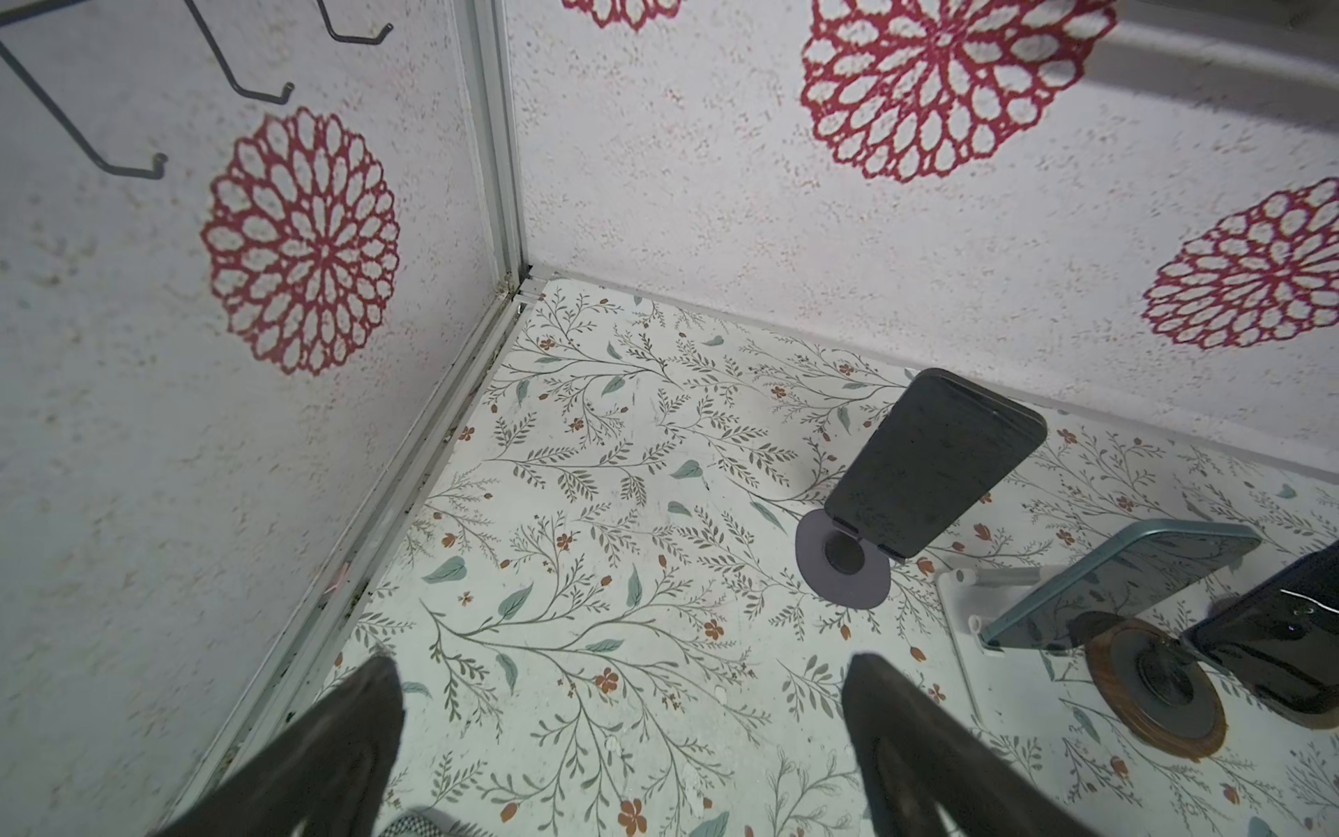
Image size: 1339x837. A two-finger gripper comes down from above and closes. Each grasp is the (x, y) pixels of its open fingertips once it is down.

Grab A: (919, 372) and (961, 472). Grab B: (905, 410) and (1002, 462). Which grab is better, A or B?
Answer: A

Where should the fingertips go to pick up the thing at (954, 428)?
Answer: [[880, 397], [1030, 477]]

